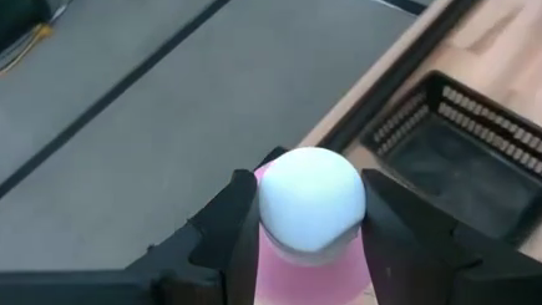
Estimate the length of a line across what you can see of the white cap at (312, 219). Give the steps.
True size ≈ 2.9 cm
Opposite edges: (312, 147), (312, 264)
Apparent size = 264 − 147 = 117 px
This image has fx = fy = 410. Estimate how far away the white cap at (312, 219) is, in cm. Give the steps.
Depth = focal length × true size / apparent size = 410 × 2.9 / 117 = 10.2 cm
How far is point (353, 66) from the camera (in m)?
1.58
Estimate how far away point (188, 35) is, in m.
1.97
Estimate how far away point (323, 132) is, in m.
0.44
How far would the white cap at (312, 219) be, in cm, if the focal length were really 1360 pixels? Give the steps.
Depth = focal length × true size / apparent size = 1360 × 2.9 / 117 = 33.7 cm
